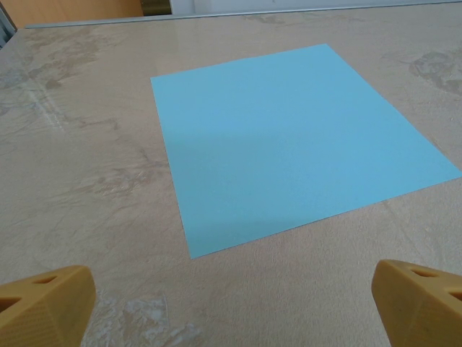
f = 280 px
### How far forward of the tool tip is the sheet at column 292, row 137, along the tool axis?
14.4 centimeters.

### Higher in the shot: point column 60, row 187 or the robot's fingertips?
Point column 60, row 187.

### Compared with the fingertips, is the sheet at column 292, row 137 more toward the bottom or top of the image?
Top.

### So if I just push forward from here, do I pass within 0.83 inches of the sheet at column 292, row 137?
Nope.

